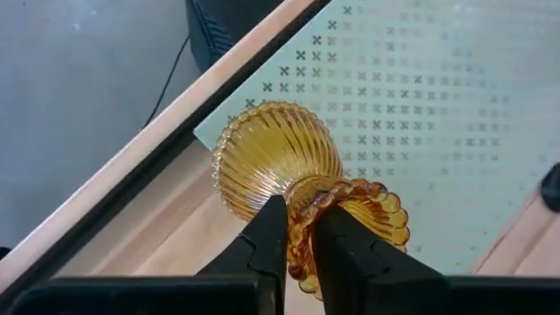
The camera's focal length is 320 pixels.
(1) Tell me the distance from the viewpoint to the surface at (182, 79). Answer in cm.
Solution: 115.3 cm
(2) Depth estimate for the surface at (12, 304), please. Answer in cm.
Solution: 28.4 cm
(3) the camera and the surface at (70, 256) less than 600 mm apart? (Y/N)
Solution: Y
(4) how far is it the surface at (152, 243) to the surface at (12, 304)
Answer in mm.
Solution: 129 mm
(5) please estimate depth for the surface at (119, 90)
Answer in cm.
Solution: 110.4 cm
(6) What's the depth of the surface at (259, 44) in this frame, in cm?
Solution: 33.0 cm
